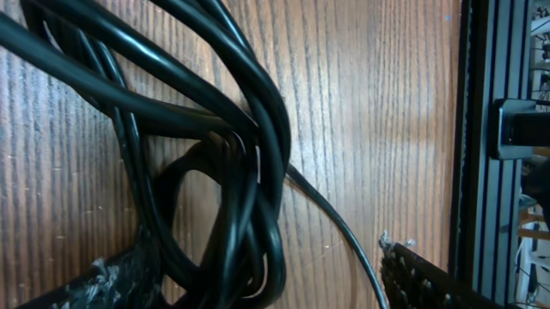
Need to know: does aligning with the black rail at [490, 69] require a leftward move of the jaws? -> no
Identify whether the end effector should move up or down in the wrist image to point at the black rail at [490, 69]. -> up
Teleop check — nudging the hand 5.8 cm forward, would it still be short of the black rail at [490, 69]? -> yes
